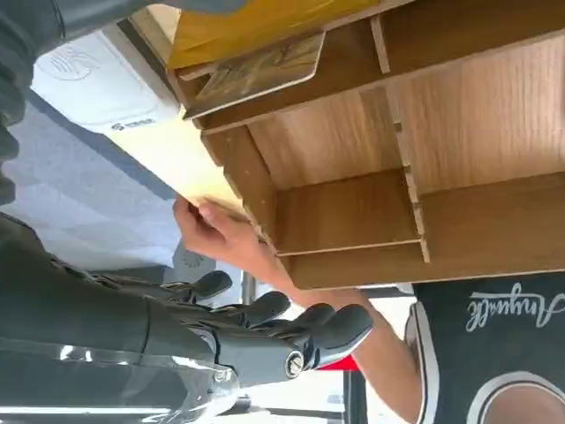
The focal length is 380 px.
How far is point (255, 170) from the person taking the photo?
0.258 metres

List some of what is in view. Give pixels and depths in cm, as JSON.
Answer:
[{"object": "card", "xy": [255, 74], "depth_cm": 15.0}, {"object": "white sensor", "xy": [105, 84], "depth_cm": 24.1}]

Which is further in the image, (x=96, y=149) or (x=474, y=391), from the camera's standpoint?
(x=96, y=149)

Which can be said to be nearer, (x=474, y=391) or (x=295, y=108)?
(x=295, y=108)

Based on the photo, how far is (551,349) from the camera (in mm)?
658

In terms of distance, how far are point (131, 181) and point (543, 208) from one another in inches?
79.49

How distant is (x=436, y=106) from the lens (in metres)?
0.221

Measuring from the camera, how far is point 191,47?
18.8 centimetres

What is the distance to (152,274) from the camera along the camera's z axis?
132.95 inches

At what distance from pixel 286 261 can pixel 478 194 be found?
0.445 ft

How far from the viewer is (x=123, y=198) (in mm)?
2172

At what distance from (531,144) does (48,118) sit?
176.7 cm

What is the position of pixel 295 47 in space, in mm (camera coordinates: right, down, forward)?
(5, -68, 158)

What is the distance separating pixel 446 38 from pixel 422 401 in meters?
0.679

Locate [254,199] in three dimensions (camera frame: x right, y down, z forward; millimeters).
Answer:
(-18, -8, 249)

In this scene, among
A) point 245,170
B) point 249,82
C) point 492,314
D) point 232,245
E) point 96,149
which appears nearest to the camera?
point 249,82

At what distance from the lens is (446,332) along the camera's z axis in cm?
72.9

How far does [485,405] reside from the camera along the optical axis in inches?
25.45
